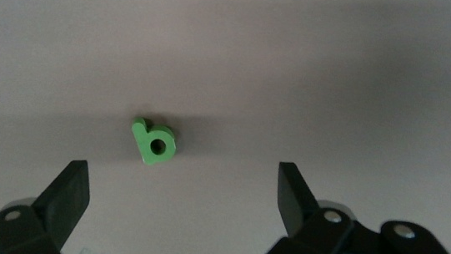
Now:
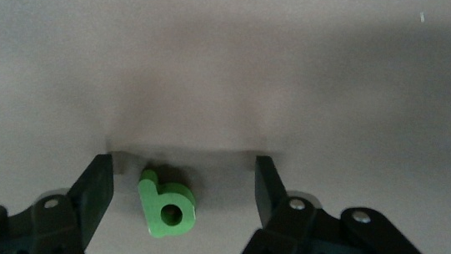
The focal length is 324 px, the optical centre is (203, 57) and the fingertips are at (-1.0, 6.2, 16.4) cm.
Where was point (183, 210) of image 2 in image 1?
[166, 142]
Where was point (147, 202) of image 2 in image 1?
[139, 139]
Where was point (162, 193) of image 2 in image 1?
[150, 131]
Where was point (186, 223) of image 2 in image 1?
[169, 151]
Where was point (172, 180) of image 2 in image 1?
[157, 123]
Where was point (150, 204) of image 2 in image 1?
[142, 140]
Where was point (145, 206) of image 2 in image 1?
[138, 142]
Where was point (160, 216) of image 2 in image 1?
[150, 149]
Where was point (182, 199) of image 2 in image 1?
[165, 134]
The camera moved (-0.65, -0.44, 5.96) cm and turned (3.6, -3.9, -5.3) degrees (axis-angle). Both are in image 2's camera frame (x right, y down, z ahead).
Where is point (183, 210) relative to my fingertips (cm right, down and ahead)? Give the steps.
In image 1: (166, 142)
Lens distortion: small
With the camera's turn undone = (166, 142) rotated by (-3.6, 3.9, 5.3) degrees = (179, 161)
Parallax in y = 161 - 210 = -49 px
Pixels from centre = 161 - 57 = 104 px
Depth = (focal length × move down - pixels from centre × move ahead) / parallax = (324 × (-0.44) - 104 × 5.96) / (-49) = (-142.56 - 619.84) / (-49) = -762.4 / (-49) = 15.6 cm
Right of the camera = (x - centre x) × depth / focal length = (183 - 203) × 15.6 / 324 = -1.0 cm
Down from the camera = (y - centre y) × depth / focal length = (210 - 57) × 15.6 / 324 = 7.4 cm
Offset = (right, down, depth) - fingertips = (-1.0, 7.4, 15.6) - (-1.0, 6.2, 16.4) = (0.0, 1.2, -0.8) cm
Between the fingers? maybe
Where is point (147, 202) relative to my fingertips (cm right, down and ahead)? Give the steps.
In image 1: (139, 139)
Lens distortion: small
With the camera's turn undone = (139, 139) rotated by (-3.6, 3.9, 5.3) degrees = (152, 155)
Parallax in y = 155 - 202 = -47 px
Pixels from centre = 155 - 57 = 98 px
Depth = (focal length × move down - pixels from centre × move ahead) / parallax = (324 × (-0.44) - 98 × 5.96) / (-47) = (-142.56 - 584.08) / (-47) = -726.64 / (-47) = 15.5 cm
Right of the camera = (x - centre x) × depth / focal length = (147 - 203) × 15.5 / 324 = -2.7 cm
Down from the camera = (y - centre y) × depth / focal length = (202 - 57) × 15.5 / 324 = 6.9 cm
Offset = (right, down, depth) - fingertips = (-2.7, 6.9, 15.5) - (-1.0, 6.2, 16.4) = (-1.7, 0.7, -0.9) cm
Between the fingers? yes
